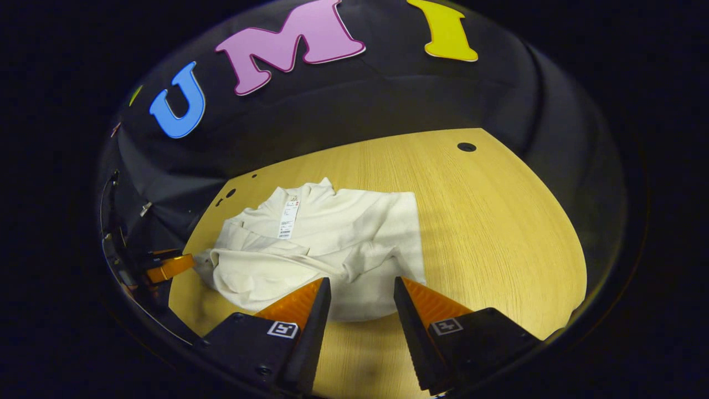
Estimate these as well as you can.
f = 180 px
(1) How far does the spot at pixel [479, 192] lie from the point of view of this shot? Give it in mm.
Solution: Approximately 287 mm.
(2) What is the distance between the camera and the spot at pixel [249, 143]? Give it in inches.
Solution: Approximately 20.4 in.
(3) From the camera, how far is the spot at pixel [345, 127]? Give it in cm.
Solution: Approximately 51.7 cm.
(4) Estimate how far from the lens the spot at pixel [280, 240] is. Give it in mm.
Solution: Approximately 329 mm.
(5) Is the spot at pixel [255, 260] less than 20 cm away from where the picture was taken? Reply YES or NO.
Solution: NO.
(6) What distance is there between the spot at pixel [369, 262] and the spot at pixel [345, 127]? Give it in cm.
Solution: Approximately 46.9 cm.
